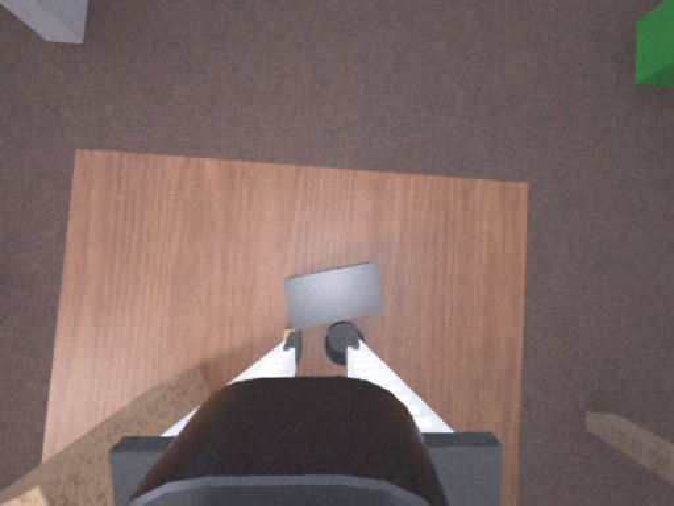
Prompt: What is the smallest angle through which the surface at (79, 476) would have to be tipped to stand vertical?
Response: 0 deg

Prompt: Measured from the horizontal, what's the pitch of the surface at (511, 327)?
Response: 0 deg

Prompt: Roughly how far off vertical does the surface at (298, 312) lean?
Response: 90 deg

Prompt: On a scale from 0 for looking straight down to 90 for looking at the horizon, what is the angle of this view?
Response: 3 deg

